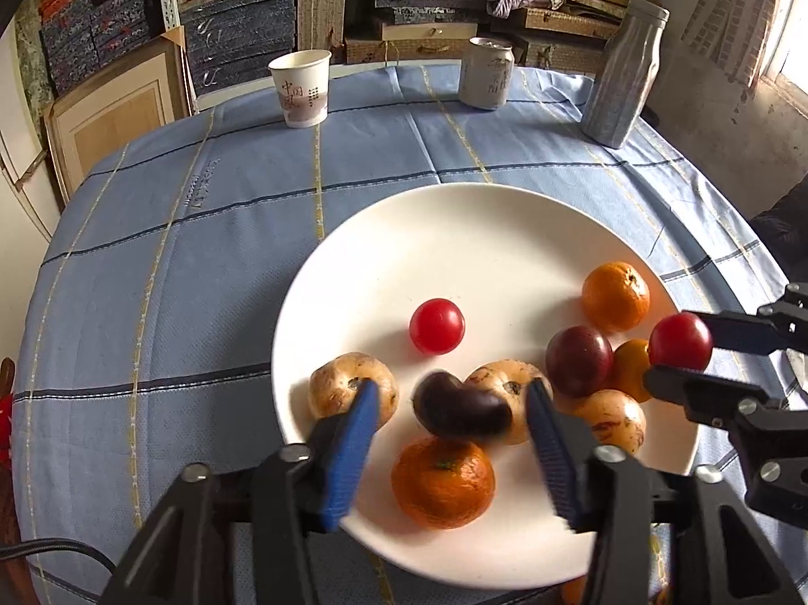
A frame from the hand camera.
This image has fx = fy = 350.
<question>After turning the picture upside down, would the red tomato seen at (438, 324) end up nearer the top edge than the paper cup?</question>
<answer>Yes.</answer>
<question>With y pointing up, when moving the mouse from the paper cup to the red tomato seen at (438, 324), is the vertical offset positive or negative?</question>
<answer>Negative.</answer>
<question>Interpolating halfway from the paper cup toward the red tomato seen at (438, 324), is the new point to the right or left of where you started?</question>
<answer>Right.</answer>
<question>Reading the picture like a line of English text, which of the paper cup or the dark fruit seen at (577, 358) would you reach first?</question>
<answer>The paper cup.</answer>
<question>To keep the dark fruit seen at (577, 358) from colliding with the red tomato seen at (438, 324), which sideways direction in the image should it not be moved, right or left?</question>
<answer>Left.</answer>
<question>Which of the dark fruit seen at (577, 358) or the paper cup would a ball rolled straight from the camera at constant speed take longer to hit, if aimed at each in turn?</question>
<answer>The paper cup.</answer>
